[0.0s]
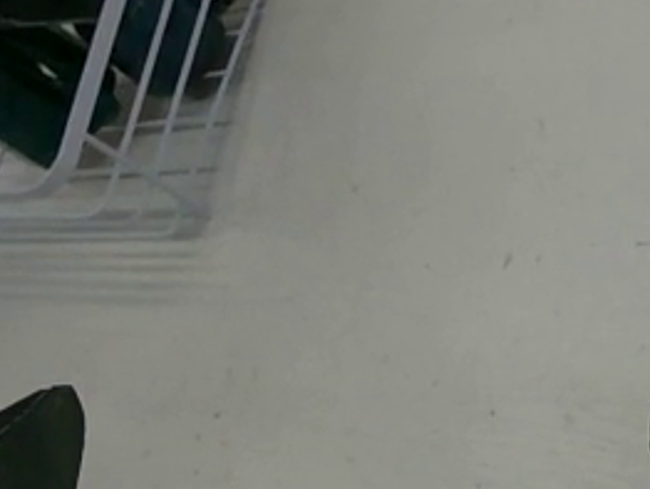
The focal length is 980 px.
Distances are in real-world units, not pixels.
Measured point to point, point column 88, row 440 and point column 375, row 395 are nineteen centimetres apart.
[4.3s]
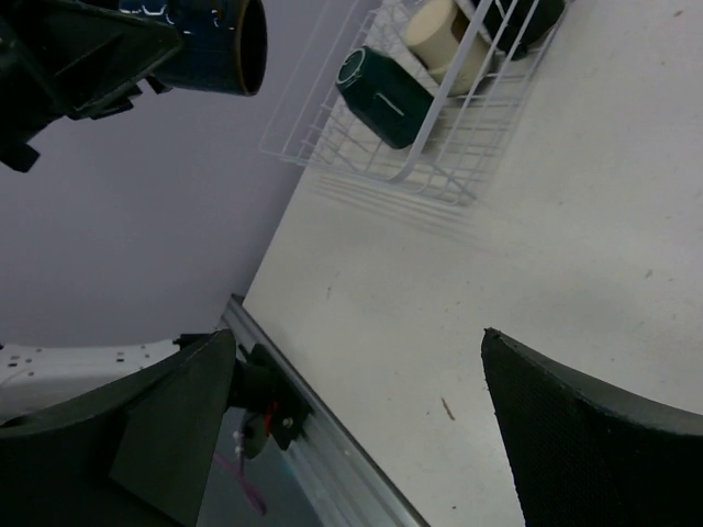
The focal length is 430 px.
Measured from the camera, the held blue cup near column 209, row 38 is twenty-five centimetres away.
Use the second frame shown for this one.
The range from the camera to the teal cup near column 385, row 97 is forty-seven centimetres.
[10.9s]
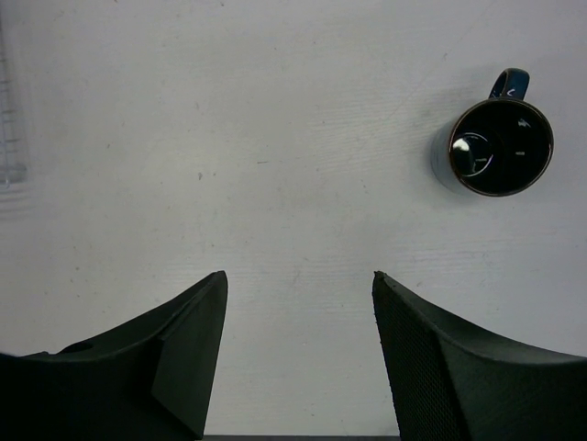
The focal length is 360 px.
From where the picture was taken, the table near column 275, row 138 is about thirty-three centimetres away.
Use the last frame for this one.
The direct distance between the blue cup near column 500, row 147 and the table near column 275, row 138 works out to nineteen centimetres.
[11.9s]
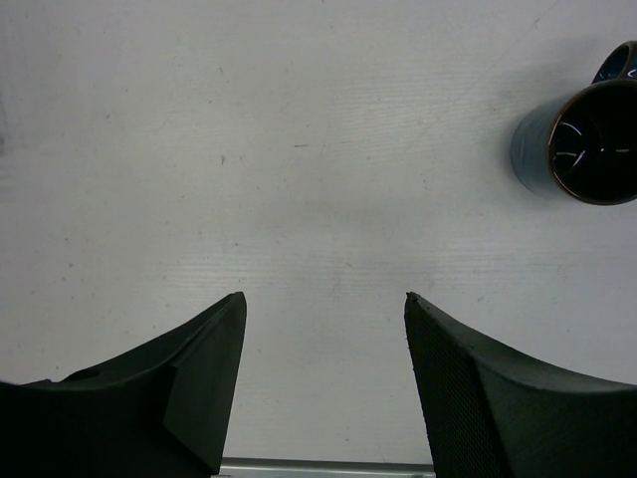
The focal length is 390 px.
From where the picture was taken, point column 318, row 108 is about twenty-nine centimetres away.
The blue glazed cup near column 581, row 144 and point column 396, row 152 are twelve centimetres apart.
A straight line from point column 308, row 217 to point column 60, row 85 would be twenty-two centimetres long.
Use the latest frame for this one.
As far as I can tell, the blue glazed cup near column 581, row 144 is twenty-six centimetres from the camera.
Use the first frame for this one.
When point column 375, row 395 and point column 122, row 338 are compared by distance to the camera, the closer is point column 375, row 395.
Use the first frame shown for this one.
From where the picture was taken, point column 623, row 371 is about thirty-seven centimetres away.
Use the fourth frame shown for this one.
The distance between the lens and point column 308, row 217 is thirty centimetres.
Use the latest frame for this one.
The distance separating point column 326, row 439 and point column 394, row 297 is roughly fourteen centimetres.
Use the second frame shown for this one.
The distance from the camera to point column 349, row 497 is forty-five centimetres.
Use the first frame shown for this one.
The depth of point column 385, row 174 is forty-eight centimetres.
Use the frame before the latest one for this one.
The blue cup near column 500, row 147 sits twenty-eight centimetres from the camera.
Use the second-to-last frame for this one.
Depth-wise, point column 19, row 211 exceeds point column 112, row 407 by thirty-two centimetres.
